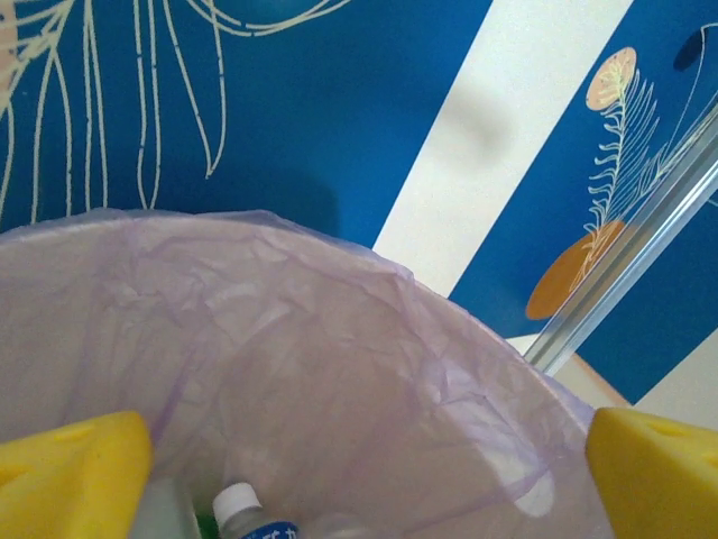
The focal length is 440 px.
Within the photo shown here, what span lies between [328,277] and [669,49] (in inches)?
13.76

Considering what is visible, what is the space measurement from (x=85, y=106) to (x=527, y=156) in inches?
12.09

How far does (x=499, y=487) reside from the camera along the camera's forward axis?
0.21m

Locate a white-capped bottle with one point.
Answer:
(238, 511)

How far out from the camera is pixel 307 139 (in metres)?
0.25

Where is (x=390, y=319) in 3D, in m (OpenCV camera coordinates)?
(0.017, 0.028, 0.244)

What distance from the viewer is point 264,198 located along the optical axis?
26.0cm

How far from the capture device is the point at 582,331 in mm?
607

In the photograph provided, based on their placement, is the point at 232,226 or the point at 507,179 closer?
the point at 232,226

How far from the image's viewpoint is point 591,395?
0.61 meters

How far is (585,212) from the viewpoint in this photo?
0.47 metres

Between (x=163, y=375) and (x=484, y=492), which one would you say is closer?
(x=484, y=492)

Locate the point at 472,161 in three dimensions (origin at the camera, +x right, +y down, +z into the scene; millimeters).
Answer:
(84, -80, 328)

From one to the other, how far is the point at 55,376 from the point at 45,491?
0.508ft

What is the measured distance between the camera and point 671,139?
45.8 centimetres

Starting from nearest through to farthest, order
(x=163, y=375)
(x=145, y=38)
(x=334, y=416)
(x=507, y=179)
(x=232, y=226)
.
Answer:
(x=145, y=38), (x=232, y=226), (x=163, y=375), (x=334, y=416), (x=507, y=179)

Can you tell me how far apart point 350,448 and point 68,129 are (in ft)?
0.74

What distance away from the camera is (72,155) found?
0.20 meters
